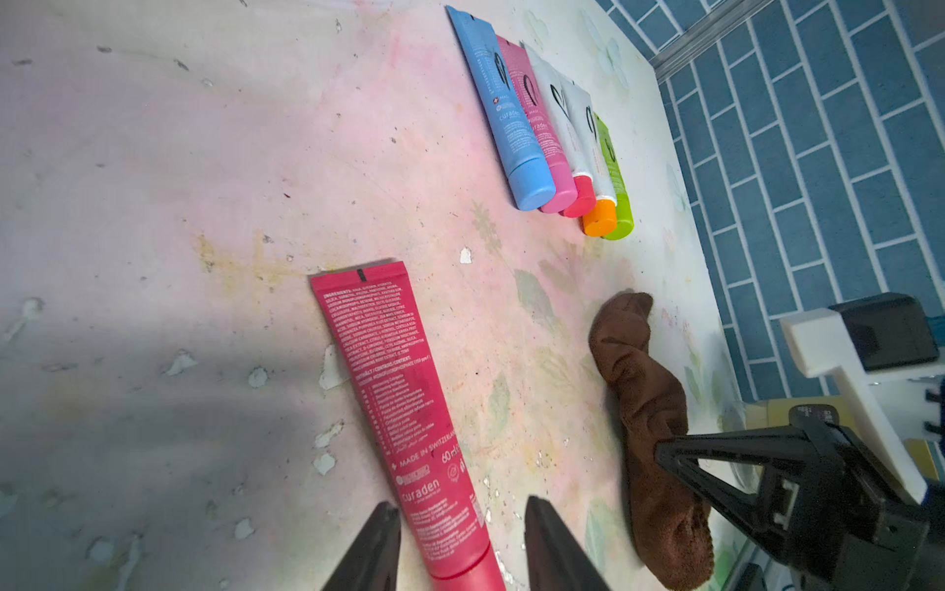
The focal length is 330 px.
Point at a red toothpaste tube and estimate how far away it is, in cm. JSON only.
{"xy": [365, 298], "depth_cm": 14.8}
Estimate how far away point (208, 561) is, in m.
0.105
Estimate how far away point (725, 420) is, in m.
0.447
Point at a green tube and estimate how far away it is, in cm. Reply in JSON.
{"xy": [625, 214], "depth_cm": 30.5}
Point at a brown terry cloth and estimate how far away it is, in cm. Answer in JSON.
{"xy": [667, 509], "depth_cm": 22.6}
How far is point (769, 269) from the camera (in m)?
0.545
